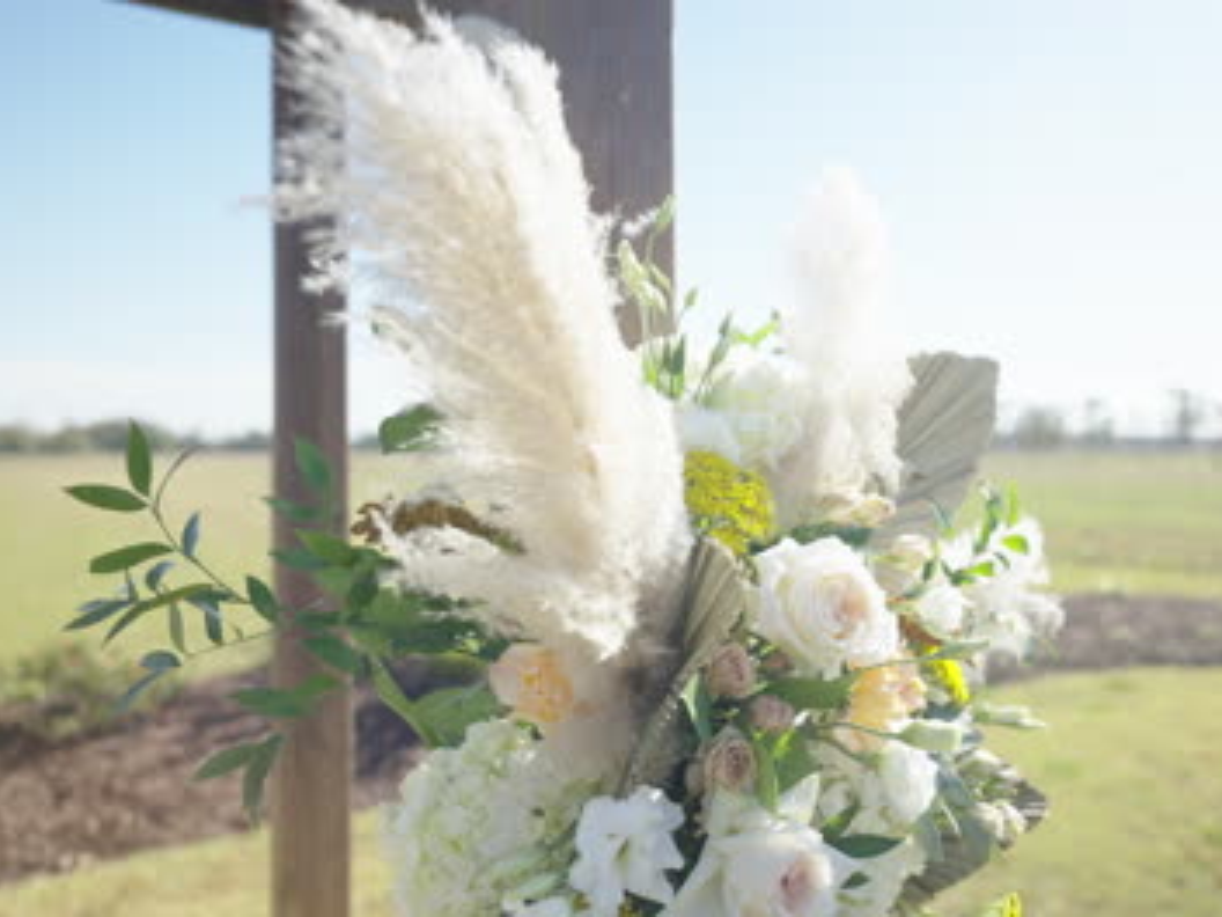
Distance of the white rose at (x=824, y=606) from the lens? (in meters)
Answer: 0.627m
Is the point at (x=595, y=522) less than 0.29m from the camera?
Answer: Nope
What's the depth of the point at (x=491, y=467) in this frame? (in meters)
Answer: 0.552m
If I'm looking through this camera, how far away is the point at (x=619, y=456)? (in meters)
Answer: 0.548m
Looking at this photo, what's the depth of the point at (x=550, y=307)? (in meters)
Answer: 0.524m
